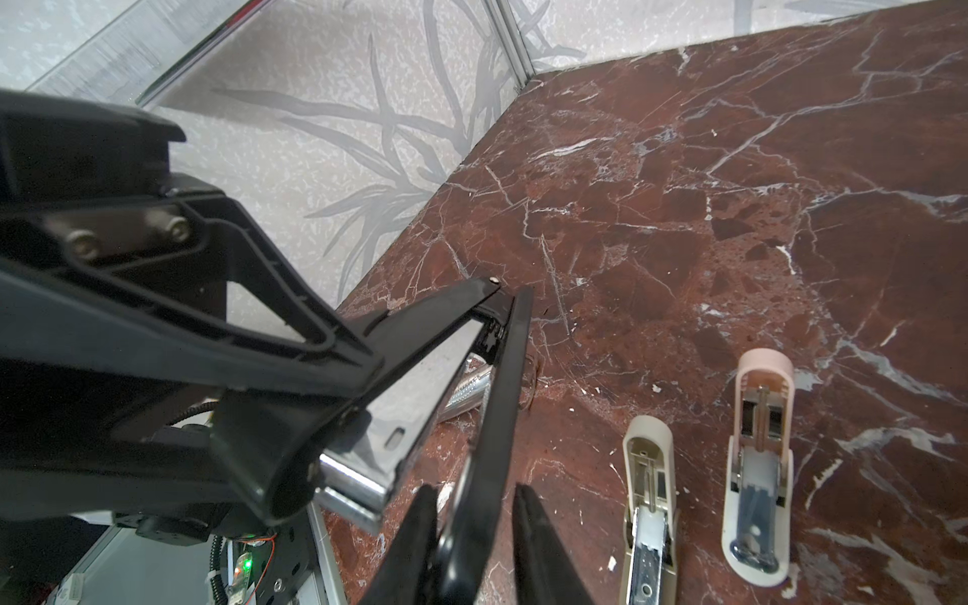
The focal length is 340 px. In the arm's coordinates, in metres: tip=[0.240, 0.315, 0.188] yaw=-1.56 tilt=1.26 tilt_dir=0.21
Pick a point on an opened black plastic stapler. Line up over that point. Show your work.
Opened black plastic stapler: pixel (500, 387)
Spot straight below the gripper: (467, 499)
Error right in the picture ≈ 0.017 m
Error up in the picture ≈ 0.023 m
Picture right, in the arm's axes = (cos(yaw), sin(yaw)) = (cos(-1.56), sin(-1.56)) = (0.011, -1.000)
Picture up, in the arm's axes = (-sin(yaw), cos(yaw)) = (1.000, 0.011)
Move = error right × picture right + error up × picture up = 0.017 × (0.011, -1.000) + 0.023 × (1.000, 0.011) = (0.023, -0.017) m
New position = tip + move = (0.240, 0.315) + (0.023, -0.017) = (0.263, 0.298) m
Length of the move = √(0.023² + (-0.017)²) = 0.029 m
Lined up to begin with (within 0.02 m)? 0.029 ≥ 0.02, so no
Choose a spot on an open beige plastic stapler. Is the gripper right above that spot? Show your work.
Open beige plastic stapler: pixel (649, 472)
Spot straight below the gripper: (467, 499)
Error right in the picture ≈ 0.037 m
Error up in the picture ≈ 0.036 m
Picture right, in the arm's axes = (cos(yaw), sin(yaw)) = (cos(-1.56), sin(-1.56)) = (0.011, -1.000)
Picture up, in the arm's axes = (-sin(yaw), cos(yaw)) = (1.000, 0.011)
Move = error right × picture right + error up × picture up = 0.037 × (0.011, -1.000) + 0.036 × (1.000, 0.011) = (0.036, -0.037) m
New position = tip + move = (0.240, 0.315) + (0.036, -0.037) = (0.276, 0.278) m
Length of the move = √(0.036² + (-0.037)²) = 0.052 m
Lined up (within 0.02 m)? 0.052 ≥ 0.02, so no
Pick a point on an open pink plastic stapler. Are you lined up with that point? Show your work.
Open pink plastic stapler: pixel (759, 445)
Spot straight below the gripper: (467, 499)
Error right in the picture ≈ 0.093 m
Error up in the picture ≈ 0.045 m
Picture right, in the arm's axes = (cos(yaw), sin(yaw)) = (cos(-1.56), sin(-1.56)) = (0.011, -1.000)
Picture up, in the arm's axes = (-sin(yaw), cos(yaw)) = (1.000, 0.011)
Move = error right × picture right + error up × picture up = 0.093 × (0.011, -1.000) + 0.045 × (1.000, 0.011) = (0.046, -0.093) m
New position = tip + move = (0.240, 0.315) + (0.046, -0.093) = (0.286, 0.222) m
Length of the move = √(0.046² + (-0.093)²) = 0.104 m
Lined up (within 0.02 m)? 0.104 ≥ 0.02, so no
